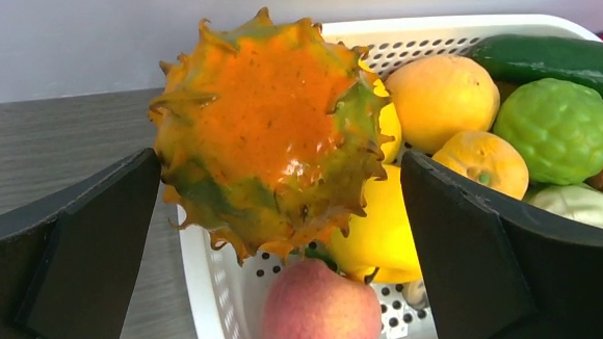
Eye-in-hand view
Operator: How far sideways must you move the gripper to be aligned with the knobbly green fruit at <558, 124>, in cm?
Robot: 17.4 cm to the right
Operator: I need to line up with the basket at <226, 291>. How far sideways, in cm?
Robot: 3.4 cm to the left
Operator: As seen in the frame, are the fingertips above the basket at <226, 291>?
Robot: yes
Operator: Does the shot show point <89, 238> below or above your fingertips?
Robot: below
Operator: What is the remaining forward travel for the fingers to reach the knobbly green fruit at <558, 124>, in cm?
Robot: about 7.5 cm
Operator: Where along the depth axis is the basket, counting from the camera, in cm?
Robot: about 23.6 cm
